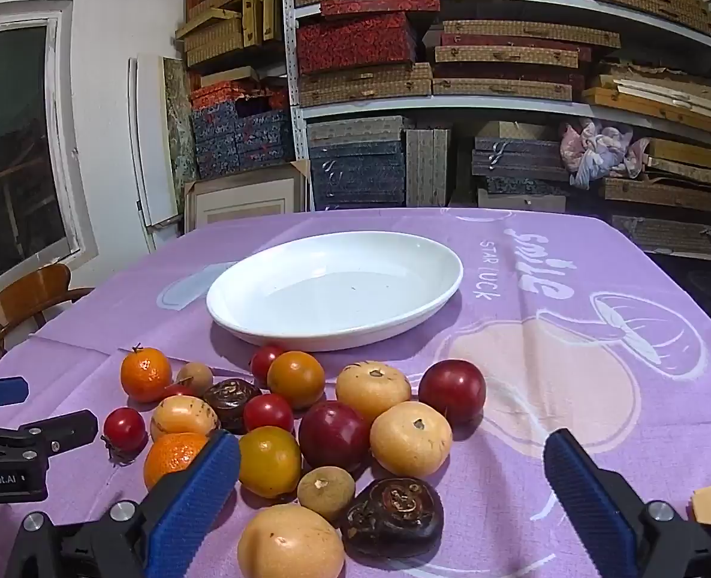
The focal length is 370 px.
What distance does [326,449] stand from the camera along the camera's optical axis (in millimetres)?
173

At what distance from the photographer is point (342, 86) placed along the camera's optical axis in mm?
1292

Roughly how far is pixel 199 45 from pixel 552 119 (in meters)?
1.64

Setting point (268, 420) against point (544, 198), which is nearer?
point (268, 420)

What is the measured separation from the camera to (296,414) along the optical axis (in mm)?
232

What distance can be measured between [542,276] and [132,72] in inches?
69.52

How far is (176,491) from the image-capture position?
0.229 ft

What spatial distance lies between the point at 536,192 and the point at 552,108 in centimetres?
34.2

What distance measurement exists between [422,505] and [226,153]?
1794 mm

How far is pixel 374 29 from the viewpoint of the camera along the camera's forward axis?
1.09 metres

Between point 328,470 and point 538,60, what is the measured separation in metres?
1.42

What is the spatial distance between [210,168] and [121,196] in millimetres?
486

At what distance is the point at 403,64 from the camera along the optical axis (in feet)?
3.88

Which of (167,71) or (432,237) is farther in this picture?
(167,71)

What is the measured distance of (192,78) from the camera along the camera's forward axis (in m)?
1.54

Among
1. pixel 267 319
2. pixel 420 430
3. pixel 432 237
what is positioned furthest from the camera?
pixel 432 237

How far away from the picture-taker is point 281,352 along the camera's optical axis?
0.26 meters

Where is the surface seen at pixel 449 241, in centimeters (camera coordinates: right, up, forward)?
(13.8, 7.2, 53.6)

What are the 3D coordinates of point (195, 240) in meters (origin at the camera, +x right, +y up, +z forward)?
(-0.353, 0.114, 0.759)

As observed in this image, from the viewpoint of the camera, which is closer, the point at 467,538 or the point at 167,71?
the point at 467,538

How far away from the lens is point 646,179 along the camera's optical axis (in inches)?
38.86

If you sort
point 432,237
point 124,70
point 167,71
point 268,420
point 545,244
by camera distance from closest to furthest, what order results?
1. point 268,420
2. point 545,244
3. point 432,237
4. point 124,70
5. point 167,71

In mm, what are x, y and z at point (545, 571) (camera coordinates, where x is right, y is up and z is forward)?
(82, -124, 111)
